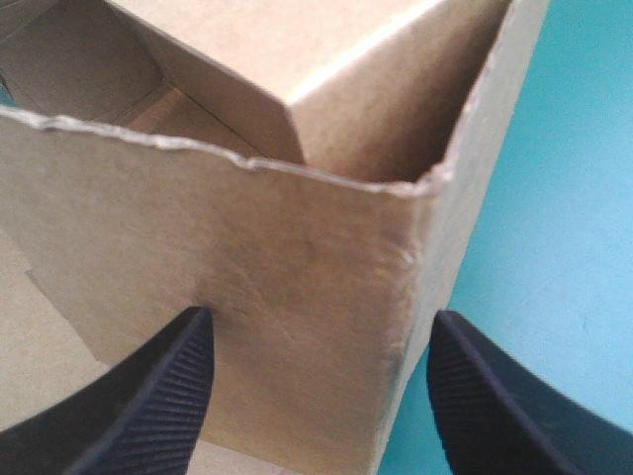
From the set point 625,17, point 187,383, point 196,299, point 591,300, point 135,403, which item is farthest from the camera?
point 625,17

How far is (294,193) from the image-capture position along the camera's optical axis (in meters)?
0.084

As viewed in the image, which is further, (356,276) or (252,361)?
(252,361)

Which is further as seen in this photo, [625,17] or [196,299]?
[625,17]

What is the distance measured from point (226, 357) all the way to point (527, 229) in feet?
0.604

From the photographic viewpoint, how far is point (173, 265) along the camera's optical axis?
0.118m

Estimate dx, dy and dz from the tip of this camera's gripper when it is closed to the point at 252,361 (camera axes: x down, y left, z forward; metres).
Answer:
(0.010, 0.019, 0.017)

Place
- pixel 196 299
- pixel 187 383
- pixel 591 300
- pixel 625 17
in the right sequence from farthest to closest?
1. pixel 625 17
2. pixel 591 300
3. pixel 196 299
4. pixel 187 383

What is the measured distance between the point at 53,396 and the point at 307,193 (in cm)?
25.0

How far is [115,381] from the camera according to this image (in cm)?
8.4

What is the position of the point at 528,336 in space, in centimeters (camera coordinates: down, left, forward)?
(5.9, -10.3, 23.8)

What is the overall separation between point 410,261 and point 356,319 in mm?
23

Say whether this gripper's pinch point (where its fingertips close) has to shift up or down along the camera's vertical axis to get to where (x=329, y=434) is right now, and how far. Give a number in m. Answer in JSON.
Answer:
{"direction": "down", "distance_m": 0.038}

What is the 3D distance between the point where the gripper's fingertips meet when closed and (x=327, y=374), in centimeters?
1.1

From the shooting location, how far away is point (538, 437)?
0.227ft

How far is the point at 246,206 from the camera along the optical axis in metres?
0.092

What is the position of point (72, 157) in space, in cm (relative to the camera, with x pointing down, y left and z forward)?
(-1.2, 5.0, 10.1)

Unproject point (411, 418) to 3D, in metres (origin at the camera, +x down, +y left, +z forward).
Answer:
(0.097, -0.046, 0.234)

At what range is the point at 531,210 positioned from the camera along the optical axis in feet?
0.866

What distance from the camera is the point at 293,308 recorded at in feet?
0.363

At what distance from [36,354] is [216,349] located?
7.46 inches

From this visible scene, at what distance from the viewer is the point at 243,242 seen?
0.100 metres

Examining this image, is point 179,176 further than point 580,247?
No

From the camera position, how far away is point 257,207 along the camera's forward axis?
0.091 metres

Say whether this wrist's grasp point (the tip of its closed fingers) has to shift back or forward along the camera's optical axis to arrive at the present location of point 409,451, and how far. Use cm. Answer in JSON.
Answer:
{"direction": "forward", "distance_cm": 10.6}
